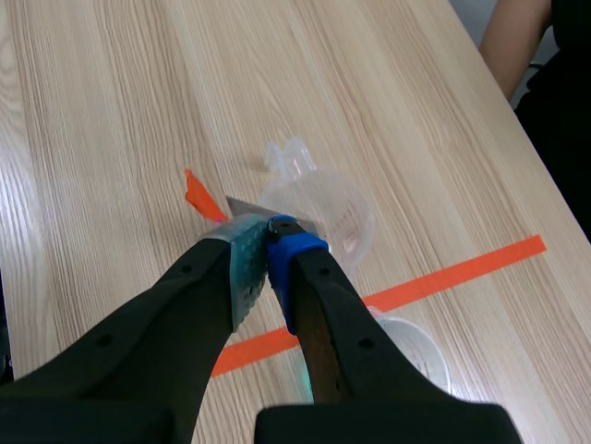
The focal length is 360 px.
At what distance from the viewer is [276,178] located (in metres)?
0.383

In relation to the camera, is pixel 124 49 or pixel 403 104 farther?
pixel 403 104

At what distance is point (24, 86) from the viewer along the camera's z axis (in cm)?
36.4

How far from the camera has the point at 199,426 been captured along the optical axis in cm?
29.8

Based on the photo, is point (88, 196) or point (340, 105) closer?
point (88, 196)

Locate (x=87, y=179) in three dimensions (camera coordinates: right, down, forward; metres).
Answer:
(-0.207, -0.039, 0.345)

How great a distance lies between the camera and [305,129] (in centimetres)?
40.9

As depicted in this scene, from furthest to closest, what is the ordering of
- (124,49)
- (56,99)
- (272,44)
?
(272,44)
(124,49)
(56,99)

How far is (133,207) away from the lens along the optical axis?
34.5 centimetres

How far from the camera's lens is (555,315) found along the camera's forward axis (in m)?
0.390

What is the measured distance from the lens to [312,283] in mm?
85

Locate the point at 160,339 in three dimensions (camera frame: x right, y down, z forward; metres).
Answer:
(-0.028, 0.024, 0.072)

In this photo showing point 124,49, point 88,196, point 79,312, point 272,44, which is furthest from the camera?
point 272,44

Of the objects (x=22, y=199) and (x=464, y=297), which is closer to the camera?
(x=22, y=199)

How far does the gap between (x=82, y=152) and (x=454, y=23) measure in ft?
1.687

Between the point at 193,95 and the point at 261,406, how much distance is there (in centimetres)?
32.2

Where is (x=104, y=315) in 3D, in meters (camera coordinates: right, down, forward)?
(-0.171, 0.083, 0.311)

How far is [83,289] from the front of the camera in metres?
0.315

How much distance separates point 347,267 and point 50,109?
1.111ft

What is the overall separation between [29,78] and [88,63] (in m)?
0.058

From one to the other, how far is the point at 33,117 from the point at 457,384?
49.3 centimetres

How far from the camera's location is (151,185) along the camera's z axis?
0.355 meters

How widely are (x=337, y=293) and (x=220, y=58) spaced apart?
16.07 inches
